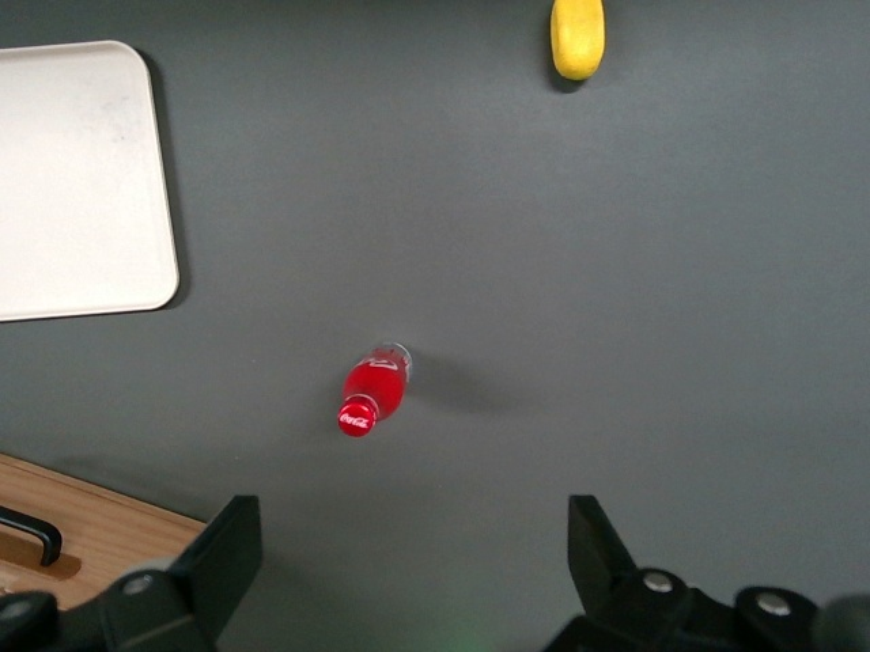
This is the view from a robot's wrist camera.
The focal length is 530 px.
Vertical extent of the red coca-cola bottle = 18.4 cm.
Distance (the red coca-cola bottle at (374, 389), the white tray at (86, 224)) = 38.1 cm.
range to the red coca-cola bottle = 43.5 cm.
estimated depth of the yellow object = 48.7 cm.
